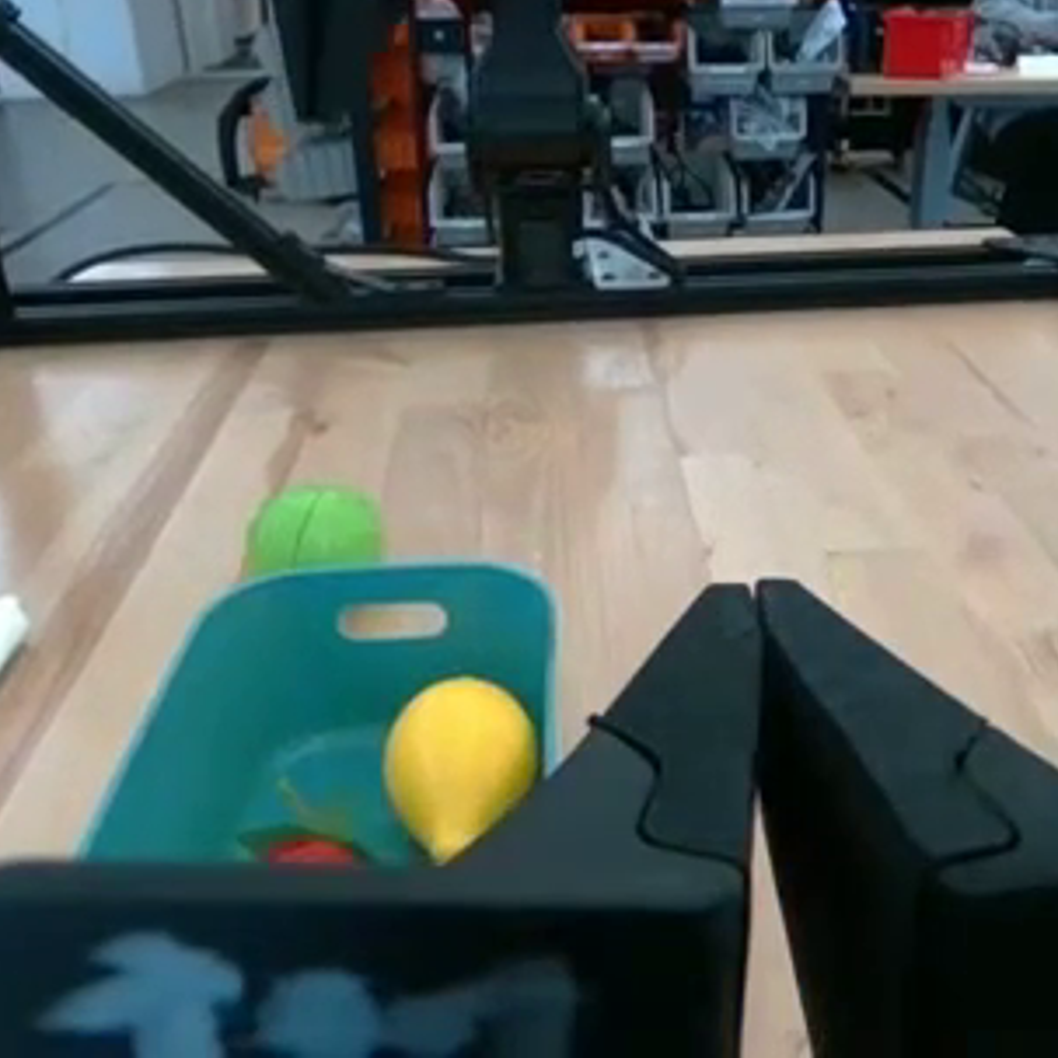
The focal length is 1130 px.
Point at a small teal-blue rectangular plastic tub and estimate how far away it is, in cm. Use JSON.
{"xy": [256, 759], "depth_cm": 34.3}
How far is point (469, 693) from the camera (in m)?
0.320
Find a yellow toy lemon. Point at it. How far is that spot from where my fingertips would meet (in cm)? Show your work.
Where the fingertips would meet: at (746, 626), depth ≈ 10.9 cm
Yellow toy lemon: at (466, 738), depth ≈ 30.9 cm
Forward = object depth - fingertip depth = 30.9 - 10.9 = 20.0 cm
Right of the fingertips ≈ -5.8 cm
Down from the fingertips ≈ 6.5 cm
Distance = √(forward² + right² + down²) = √(20.0² + (-5.8)² + 6.5²) = 21.8 cm
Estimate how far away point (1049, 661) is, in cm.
41.3
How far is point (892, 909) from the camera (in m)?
0.063
